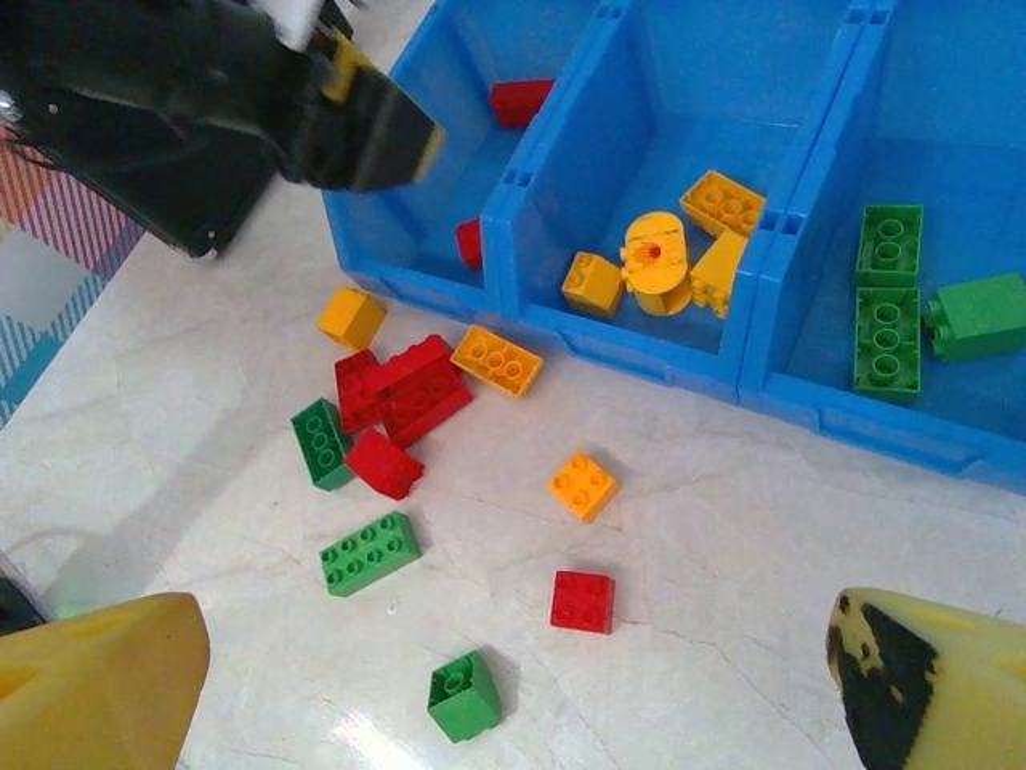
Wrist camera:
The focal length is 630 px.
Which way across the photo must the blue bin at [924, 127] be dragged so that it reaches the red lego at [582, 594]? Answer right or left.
left

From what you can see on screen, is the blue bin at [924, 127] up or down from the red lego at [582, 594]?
up

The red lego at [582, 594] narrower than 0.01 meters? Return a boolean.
False

